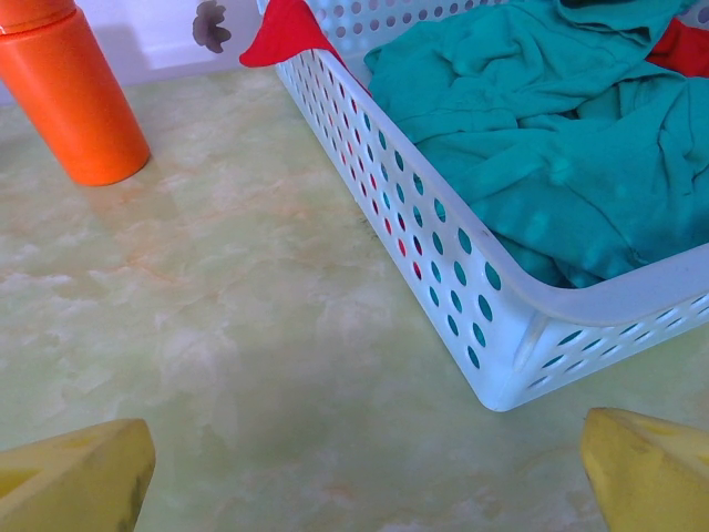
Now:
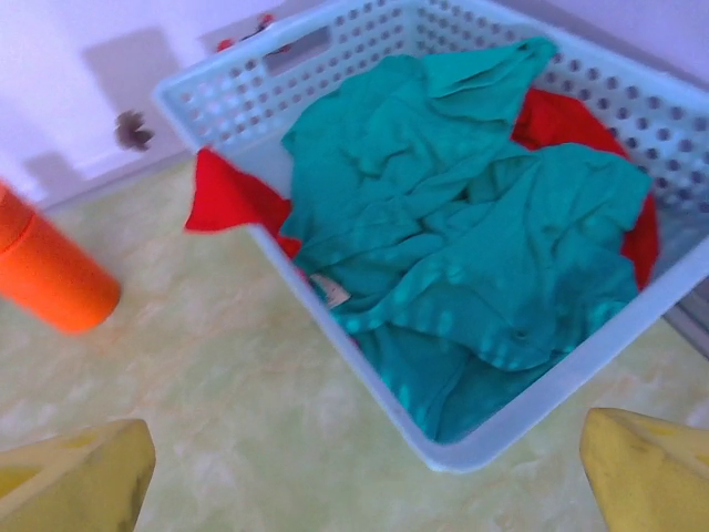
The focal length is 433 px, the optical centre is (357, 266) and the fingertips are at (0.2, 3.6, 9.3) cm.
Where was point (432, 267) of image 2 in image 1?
[535, 153]
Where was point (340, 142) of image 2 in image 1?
[435, 47]
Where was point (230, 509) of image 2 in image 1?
[200, 396]
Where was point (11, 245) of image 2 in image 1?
[37, 30]
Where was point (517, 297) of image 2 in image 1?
[642, 216]
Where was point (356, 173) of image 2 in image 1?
[447, 74]
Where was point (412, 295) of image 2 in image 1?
[503, 180]
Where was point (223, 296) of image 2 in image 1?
[259, 182]
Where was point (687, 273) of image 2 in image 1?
out of view
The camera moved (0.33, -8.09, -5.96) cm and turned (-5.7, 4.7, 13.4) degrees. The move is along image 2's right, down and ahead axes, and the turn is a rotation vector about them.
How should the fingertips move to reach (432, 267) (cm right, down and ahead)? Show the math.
In image 1: (535, 153)
Lens distortion: small
With the camera's turn undone = (535, 153) rotated by (5.7, -4.7, -13.4) degrees = (465, 75)
Shift in y = 75 - 267 = -192 px
Pixels from centre = 75 - 266 = -191 px
Depth = (focal length * move down - pixels from centre * move ahead) / shift = (433 * (-8.09) - (-191) * (-5.96)) / (-192) = (-3502.97 - 1138.36) / (-192) = -4641.33 / (-192) = 24.2 cm
Right of the camera = (x - centre x) * depth / focal length = (432 - 357) * 24.2 / 433 = 4.2 cm
Down from the camera = (y - centre y) * depth / focal length = (267 - 266) * 24.2 / 433 = 0.1 cm
Offset = (right, down, depth) - fingertips = (4.2, 0.1, 24.2) - (0.2, 3.6, 9.3) = (4.0, -3.5, 14.9) cm
Would the fingertips close on that exact spot? no
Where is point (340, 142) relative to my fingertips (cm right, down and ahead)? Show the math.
In image 1: (435, 47)
Lens distortion: small
With the camera's turn undone = (435, 47) rotated by (5.7, -4.7, -13.4) degrees = (342, -17)
Shift in y = -17 - 142 = -159 px
Pixels from centre = -17 - 266 = -283 px
Depth = (focal length * move down - pixels from centre * move ahead) / shift = (433 * (-8.09) - (-283) * (-5.96)) / (-159) = (-3502.97 - 1686.68) / (-159) = -5189.65 / (-159) = 32.6 cm
Right of the camera = (x - centre x) * depth / focal length = (340 - 357) * 32.6 / 433 = -1.3 cm
Down from the camera = (y - centre y) * depth / focal length = (142 - 266) * 32.6 / 433 = -9.3 cm
Offset = (right, down, depth) - fingertips = (-1.3, -9.3, 32.6) - (0.2, 3.6, 9.3) = (-1.5, -12.9, 23.3) cm
Would the fingertips close on that exact spot? no
